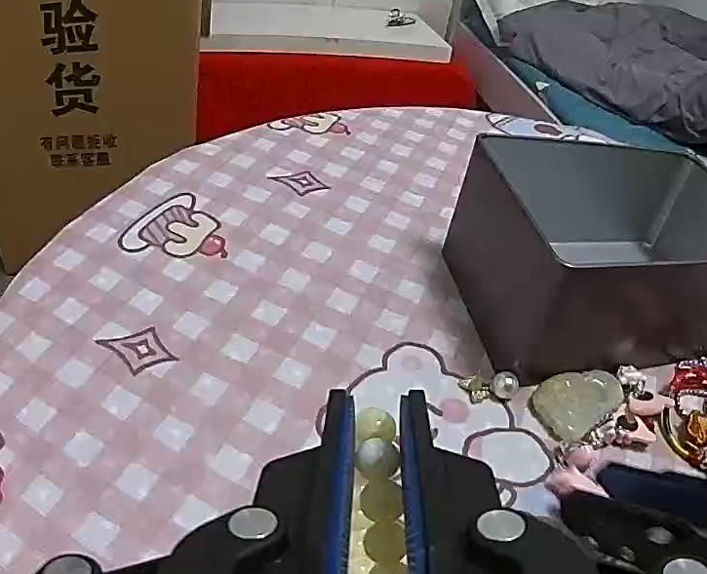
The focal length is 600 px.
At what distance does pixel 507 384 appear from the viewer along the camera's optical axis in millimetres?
238

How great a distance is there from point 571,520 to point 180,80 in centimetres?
102.0

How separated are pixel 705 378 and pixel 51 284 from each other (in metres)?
0.314

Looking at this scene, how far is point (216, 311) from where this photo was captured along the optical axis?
9.98 inches

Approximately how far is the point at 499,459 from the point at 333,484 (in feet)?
0.475

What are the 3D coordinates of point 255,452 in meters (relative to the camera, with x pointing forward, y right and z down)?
(0.206, -0.035, 0.058)

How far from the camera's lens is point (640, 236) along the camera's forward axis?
1.104ft

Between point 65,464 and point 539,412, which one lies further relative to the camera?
point 539,412

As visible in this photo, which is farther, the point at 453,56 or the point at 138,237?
the point at 453,56

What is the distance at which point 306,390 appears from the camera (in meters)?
0.231

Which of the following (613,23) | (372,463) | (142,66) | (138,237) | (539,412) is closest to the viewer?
(372,463)

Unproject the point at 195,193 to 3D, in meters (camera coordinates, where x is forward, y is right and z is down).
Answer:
(0.312, -0.084, -0.049)

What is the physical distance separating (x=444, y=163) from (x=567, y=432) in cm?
20.3

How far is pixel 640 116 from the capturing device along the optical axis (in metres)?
1.218

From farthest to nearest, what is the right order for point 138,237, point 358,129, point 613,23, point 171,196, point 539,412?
point 613,23 → point 358,129 → point 171,196 → point 138,237 → point 539,412

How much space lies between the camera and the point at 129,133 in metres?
1.053

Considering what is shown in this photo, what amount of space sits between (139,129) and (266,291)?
91.5cm

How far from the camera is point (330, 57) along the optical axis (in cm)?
141.3

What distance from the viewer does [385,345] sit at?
25.4cm

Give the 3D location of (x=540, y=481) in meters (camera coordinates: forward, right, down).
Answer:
(0.212, 0.070, 0.074)

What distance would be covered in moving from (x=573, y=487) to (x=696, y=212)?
0.601 feet

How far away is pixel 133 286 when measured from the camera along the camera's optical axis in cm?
25.6

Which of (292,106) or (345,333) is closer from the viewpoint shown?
(345,333)
